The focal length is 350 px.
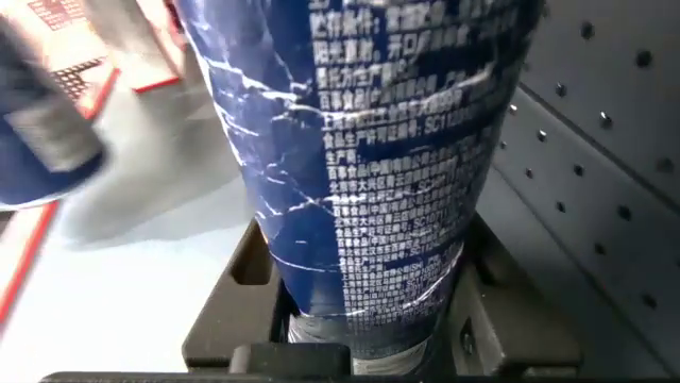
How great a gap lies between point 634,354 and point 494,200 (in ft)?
0.277

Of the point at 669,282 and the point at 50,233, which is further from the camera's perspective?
the point at 50,233

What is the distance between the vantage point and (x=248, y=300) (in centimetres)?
7.9

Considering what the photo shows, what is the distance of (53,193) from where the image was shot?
19.3cm

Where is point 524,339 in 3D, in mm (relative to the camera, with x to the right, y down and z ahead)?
(38, 30, 70)

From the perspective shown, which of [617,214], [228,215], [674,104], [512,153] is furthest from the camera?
[228,215]

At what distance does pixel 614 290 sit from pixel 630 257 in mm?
19

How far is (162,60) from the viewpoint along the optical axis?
0.325 meters

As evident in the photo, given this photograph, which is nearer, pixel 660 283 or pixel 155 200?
pixel 660 283

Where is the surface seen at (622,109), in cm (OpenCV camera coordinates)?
(9.1, -2.6, 11.0)

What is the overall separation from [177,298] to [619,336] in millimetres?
205

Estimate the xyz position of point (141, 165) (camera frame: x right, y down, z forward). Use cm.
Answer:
(-14.9, -1.9, 26.3)

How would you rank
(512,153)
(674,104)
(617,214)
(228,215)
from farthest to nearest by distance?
(228,215)
(512,153)
(617,214)
(674,104)

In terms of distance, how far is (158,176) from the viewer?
0.251m

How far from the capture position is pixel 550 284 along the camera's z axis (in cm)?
15.5

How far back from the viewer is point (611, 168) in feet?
0.396

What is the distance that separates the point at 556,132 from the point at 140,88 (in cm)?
35.3

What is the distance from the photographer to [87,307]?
0.188 m

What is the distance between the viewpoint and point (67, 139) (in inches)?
7.60

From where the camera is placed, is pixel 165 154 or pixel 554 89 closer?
pixel 554 89

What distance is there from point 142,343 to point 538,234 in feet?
0.665

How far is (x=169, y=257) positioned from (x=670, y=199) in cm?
22.7

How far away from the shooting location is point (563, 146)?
0.454ft
